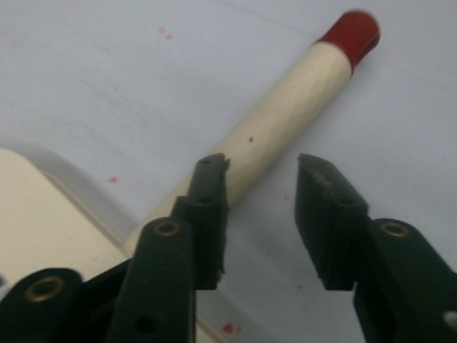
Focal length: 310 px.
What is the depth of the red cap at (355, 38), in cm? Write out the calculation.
Physical size: about 2.0 cm
Edges: (337, 21), (368, 50)
Apparent size = sqrt((368 - 337)^2 + (50 - 21)^2) = 42 px
Depth = focal length * physical size / apparent size = 310 * 2.0 / 42 = 14.8 cm
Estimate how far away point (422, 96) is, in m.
0.15
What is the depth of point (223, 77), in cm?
15.4
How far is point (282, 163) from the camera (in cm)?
13.9
